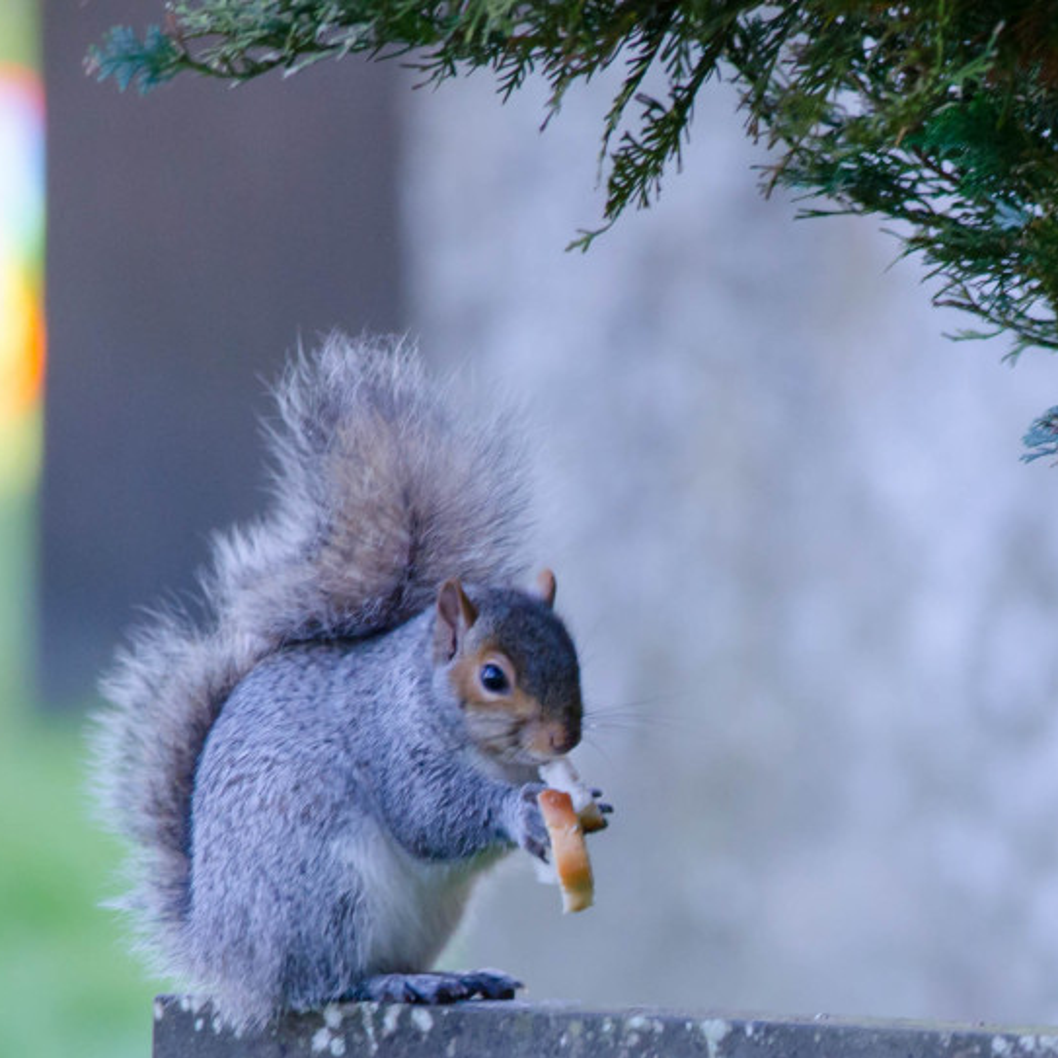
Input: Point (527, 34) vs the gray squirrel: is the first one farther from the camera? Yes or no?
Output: no
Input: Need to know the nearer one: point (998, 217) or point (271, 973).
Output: point (998, 217)
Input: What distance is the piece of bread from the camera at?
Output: approx. 107.2 cm
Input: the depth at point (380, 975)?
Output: approx. 116.3 cm
